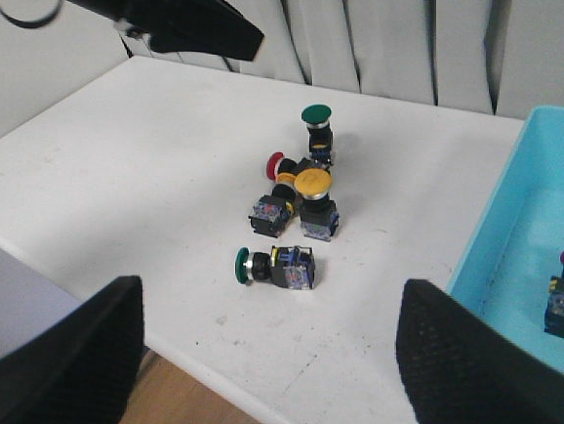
What's the depth to point <469, 259>?

~14.3 inches

In terms of distance to the camera, which is greater: point <440, 120> or point <26, 320>?

Point <26, 320>

Distance, point <469, 259> to point <283, 89>?

~20.1 inches

How far away from the viewer does point <358, 403> sit?

~16.0 inches

